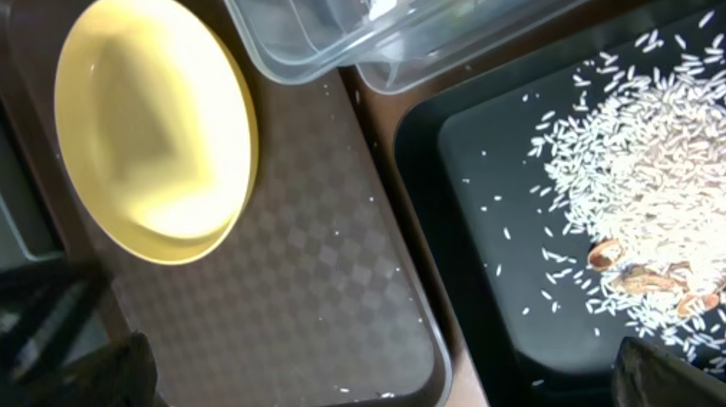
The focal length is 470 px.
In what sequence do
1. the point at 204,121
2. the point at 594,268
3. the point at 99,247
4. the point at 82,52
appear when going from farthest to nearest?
the point at 99,247, the point at 82,52, the point at 204,121, the point at 594,268

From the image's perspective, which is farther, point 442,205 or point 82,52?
point 82,52

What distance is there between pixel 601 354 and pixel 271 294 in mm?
208

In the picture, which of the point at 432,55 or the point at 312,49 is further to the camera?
the point at 432,55

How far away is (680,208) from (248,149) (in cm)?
23.4

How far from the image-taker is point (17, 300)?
229 mm

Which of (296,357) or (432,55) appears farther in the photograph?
(296,357)

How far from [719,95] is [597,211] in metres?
0.07

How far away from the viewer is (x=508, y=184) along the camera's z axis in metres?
0.24

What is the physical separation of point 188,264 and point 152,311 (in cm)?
6.8

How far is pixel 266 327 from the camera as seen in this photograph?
33.6 centimetres

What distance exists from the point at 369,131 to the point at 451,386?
15.9 centimetres

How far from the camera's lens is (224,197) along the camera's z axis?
324 millimetres

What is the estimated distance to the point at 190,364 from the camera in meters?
0.38

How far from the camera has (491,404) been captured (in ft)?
0.75

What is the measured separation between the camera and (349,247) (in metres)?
0.29

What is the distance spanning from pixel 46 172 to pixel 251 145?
22.8 centimetres

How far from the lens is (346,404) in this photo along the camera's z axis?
32.1 centimetres

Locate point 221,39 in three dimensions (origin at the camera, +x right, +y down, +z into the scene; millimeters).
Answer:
(-88, -103, 294)

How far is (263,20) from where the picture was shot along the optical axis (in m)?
0.17

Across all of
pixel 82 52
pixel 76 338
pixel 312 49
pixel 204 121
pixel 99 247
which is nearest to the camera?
pixel 312 49

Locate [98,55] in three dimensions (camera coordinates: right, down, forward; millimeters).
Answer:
(-192, -108, 342)

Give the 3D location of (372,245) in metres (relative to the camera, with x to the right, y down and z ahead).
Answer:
(0.006, 0.025, 0.281)
